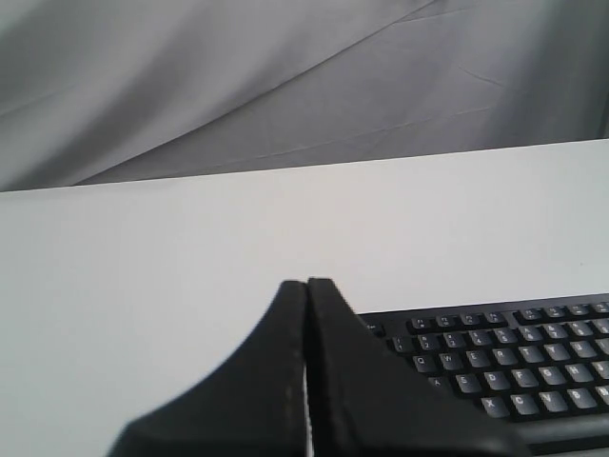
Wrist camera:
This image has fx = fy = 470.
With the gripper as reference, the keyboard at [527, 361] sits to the right.
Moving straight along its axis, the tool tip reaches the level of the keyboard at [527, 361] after 166 mm.
